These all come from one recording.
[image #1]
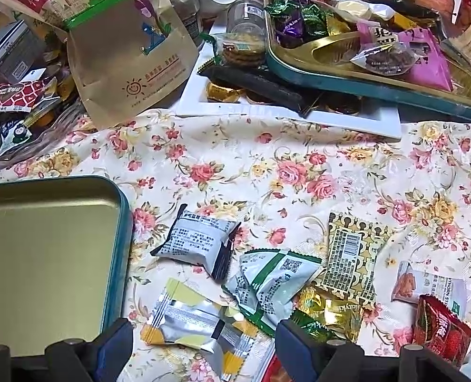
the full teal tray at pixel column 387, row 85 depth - 30.9 centimeters
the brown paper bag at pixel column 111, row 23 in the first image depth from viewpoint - 30.5 centimeters
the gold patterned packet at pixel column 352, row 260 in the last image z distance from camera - 23.8 centimeters
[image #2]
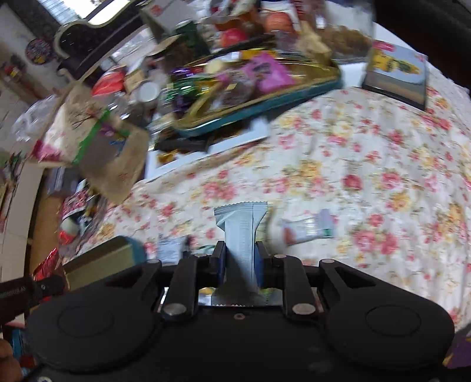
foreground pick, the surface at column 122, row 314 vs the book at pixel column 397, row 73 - The surface at column 122, row 314
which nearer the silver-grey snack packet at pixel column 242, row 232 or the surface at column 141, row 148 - The silver-grey snack packet at pixel column 242, row 232
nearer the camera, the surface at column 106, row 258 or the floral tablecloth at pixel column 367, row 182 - The floral tablecloth at pixel column 367, row 182
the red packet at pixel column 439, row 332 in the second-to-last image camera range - 18.3 centimeters
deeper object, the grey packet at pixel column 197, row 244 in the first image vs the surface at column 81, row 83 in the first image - The surface at column 81, row 83 in the first image
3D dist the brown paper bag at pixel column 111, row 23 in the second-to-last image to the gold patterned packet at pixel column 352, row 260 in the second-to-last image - 30.0 centimeters
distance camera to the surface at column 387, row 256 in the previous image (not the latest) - 25.6 centimeters
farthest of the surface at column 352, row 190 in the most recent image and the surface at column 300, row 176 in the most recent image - The surface at column 300, row 176 in the most recent image
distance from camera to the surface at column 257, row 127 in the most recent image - 31.1 centimeters
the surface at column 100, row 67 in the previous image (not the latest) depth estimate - 31.7 centimeters
